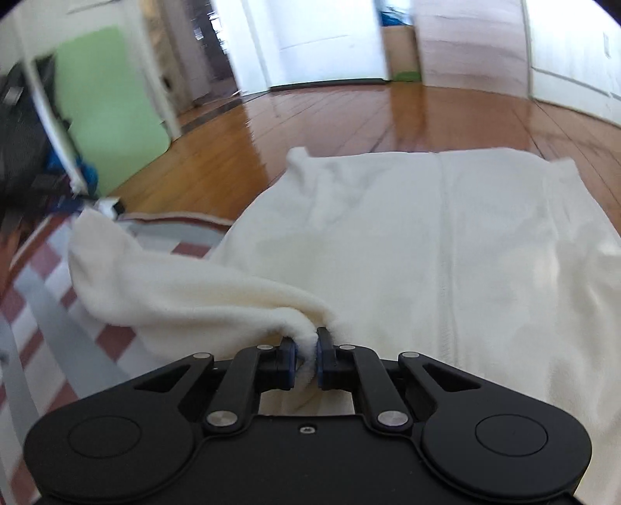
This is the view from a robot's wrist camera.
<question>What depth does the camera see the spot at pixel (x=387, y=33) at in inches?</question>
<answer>33.8</answer>
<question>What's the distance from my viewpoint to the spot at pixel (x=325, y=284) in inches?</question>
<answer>10.3</answer>
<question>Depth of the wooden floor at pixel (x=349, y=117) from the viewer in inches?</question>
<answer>26.8</answer>
